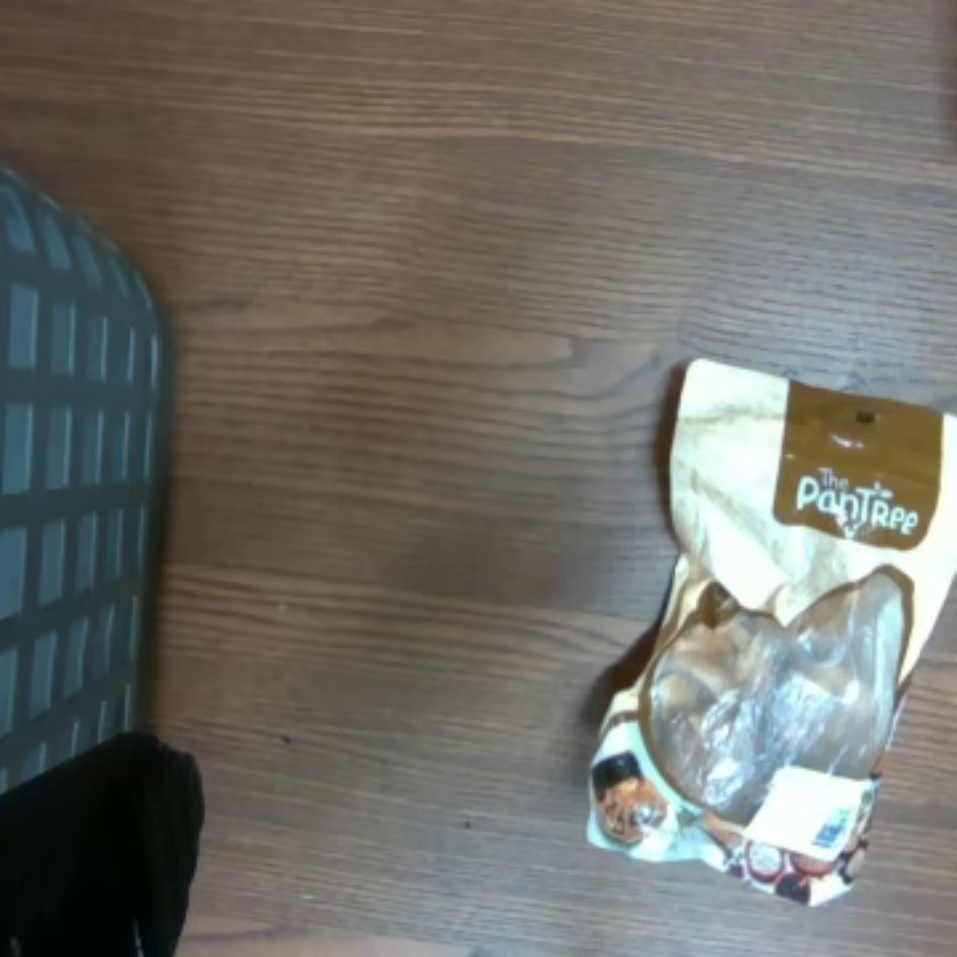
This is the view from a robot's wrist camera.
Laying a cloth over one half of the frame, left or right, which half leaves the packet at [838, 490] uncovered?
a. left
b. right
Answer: a
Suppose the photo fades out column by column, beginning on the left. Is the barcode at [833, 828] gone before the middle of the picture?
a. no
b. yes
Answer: a
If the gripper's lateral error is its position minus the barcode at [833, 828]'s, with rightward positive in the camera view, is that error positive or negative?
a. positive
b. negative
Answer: b
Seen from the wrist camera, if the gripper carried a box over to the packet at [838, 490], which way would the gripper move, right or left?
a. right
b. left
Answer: a
